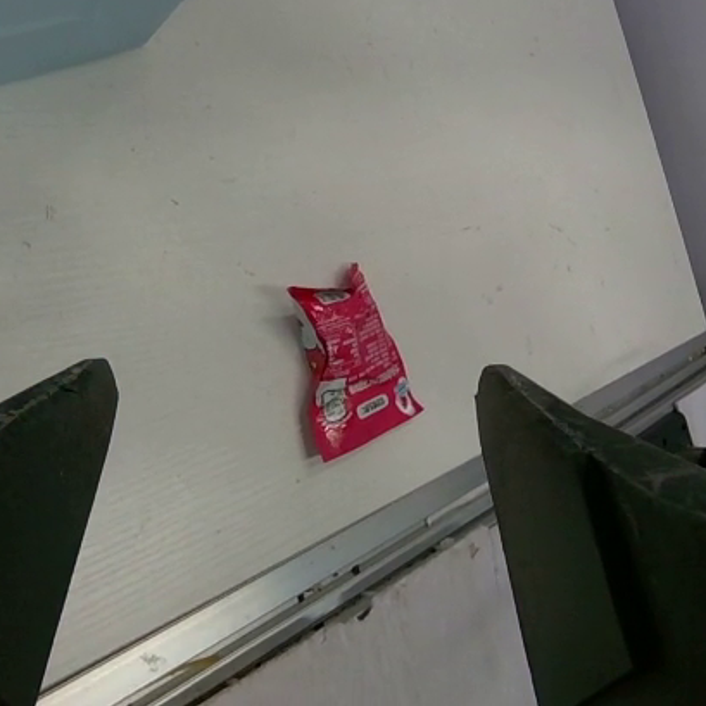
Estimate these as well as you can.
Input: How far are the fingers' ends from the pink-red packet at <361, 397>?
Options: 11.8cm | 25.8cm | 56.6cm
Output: 25.8cm
